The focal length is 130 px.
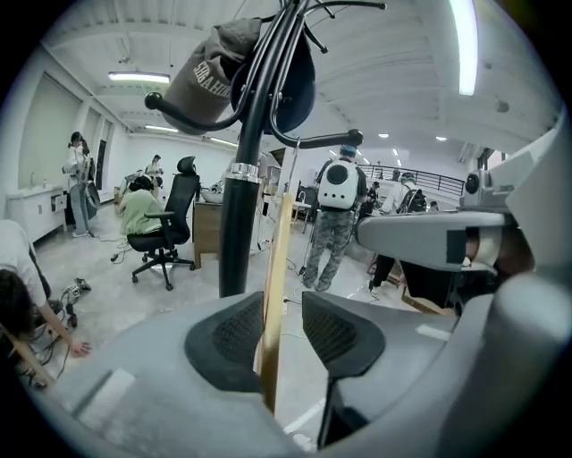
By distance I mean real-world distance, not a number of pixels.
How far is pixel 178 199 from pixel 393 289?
10.314 feet

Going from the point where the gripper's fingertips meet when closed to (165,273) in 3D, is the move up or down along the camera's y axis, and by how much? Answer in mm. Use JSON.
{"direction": "down", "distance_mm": 388}

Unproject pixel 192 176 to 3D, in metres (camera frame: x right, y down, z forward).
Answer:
(-0.912, -0.498, 1.119)

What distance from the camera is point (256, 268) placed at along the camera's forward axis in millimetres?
1672

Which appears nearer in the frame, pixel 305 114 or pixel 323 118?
pixel 305 114

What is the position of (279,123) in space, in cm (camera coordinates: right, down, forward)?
(-1.1, -17.4, 19.3)

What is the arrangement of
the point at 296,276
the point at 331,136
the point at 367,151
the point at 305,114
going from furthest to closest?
the point at 367,151
the point at 296,276
the point at 305,114
the point at 331,136

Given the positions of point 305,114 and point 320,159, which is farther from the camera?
point 320,159

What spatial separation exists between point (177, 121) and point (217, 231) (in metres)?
1.427

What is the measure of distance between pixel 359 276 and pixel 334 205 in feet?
4.909

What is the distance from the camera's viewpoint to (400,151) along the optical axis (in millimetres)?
2868

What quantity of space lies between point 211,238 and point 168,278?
636 millimetres

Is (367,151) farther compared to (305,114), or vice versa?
(367,151)

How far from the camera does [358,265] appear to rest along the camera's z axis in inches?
95.34

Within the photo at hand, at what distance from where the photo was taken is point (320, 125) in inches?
112.22

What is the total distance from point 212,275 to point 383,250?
1620 millimetres

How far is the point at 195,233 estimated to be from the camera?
1.272m

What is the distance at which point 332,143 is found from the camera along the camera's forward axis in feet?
0.491

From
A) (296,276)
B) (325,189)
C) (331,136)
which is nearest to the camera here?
(331,136)

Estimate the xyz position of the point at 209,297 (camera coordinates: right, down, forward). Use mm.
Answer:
(-695, 636, 1051)

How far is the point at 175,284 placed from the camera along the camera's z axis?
1.057m

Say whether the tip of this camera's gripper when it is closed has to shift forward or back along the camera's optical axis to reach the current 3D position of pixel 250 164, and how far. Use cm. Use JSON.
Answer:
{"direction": "forward", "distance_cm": 6.2}

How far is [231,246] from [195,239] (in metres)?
1.421

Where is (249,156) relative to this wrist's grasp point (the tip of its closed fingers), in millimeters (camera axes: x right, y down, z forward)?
(-57, -151, 58)

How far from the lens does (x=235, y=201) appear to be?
173mm

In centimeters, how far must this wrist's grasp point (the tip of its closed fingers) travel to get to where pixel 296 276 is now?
171.1

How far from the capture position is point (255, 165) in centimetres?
17.8
